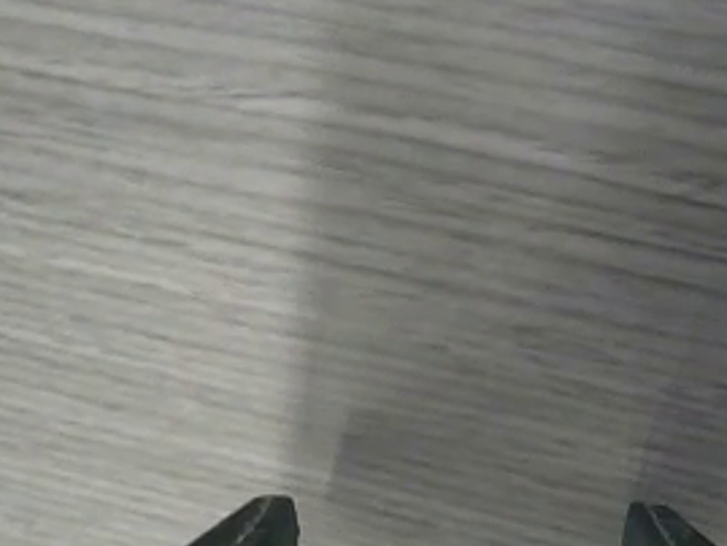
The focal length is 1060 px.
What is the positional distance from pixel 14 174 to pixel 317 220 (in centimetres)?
4.8

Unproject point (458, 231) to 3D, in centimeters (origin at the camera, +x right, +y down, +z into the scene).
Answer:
(1.3, -0.6, 14.7)

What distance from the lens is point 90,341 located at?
168mm

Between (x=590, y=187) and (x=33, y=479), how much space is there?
102 mm

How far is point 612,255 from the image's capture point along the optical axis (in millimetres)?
141

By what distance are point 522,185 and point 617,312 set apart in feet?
0.070

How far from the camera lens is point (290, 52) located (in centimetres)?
15.0

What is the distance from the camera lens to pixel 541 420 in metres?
0.148

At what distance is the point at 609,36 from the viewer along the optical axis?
136 millimetres

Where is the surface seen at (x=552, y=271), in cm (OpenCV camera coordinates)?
(2.6, 0.0, 14.4)

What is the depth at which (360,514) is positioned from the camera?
16.0cm

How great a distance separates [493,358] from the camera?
0.488 feet

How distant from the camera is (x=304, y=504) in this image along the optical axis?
16.2 cm

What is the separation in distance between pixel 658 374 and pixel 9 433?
0.104 meters

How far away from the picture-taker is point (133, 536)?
17.3cm

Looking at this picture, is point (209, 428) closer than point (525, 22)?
No

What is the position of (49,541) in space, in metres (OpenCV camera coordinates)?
(-0.052, 0.045, 0.178)

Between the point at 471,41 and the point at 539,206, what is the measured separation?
23 millimetres

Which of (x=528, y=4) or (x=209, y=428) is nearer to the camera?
(x=528, y=4)

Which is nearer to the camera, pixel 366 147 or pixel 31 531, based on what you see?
pixel 366 147

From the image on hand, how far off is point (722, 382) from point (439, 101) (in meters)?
0.054
